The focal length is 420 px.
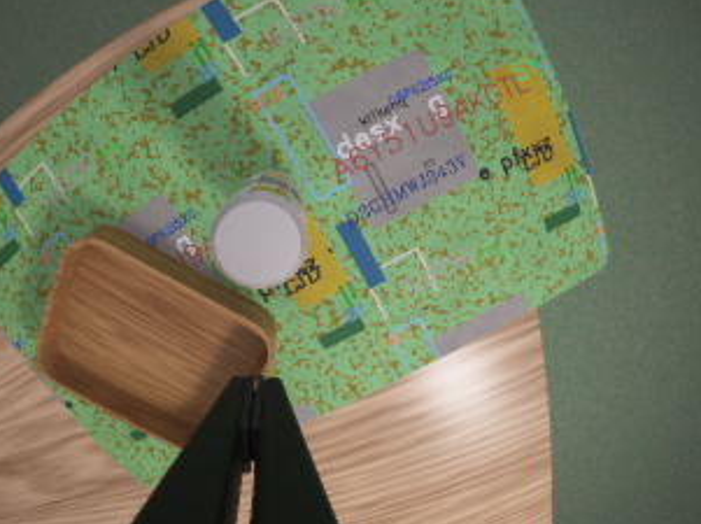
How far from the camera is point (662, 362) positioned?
59.56 inches

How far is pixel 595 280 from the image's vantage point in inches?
52.47

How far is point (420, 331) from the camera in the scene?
1.301ft

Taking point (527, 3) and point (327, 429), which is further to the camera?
point (527, 3)

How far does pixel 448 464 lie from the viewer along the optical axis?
0.461 meters

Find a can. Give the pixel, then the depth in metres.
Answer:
(262, 231), 0.214 metres

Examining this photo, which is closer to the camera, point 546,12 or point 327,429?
point 327,429

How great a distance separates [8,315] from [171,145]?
0.254 metres

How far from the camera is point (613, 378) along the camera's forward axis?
1.491 meters

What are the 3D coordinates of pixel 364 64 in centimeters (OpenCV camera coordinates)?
(1.5, -16.0, 31.8)

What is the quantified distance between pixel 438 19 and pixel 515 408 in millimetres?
407

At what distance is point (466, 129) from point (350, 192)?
0.115 metres

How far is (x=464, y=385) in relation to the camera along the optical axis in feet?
1.396

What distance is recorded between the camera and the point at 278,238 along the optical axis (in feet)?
0.710

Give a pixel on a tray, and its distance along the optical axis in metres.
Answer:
(147,334), 0.360 metres

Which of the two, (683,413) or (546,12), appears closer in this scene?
(546,12)

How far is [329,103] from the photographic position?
325 mm

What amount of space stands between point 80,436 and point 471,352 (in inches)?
17.79

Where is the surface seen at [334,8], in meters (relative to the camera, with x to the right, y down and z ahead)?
(-0.007, -0.205, 0.301)
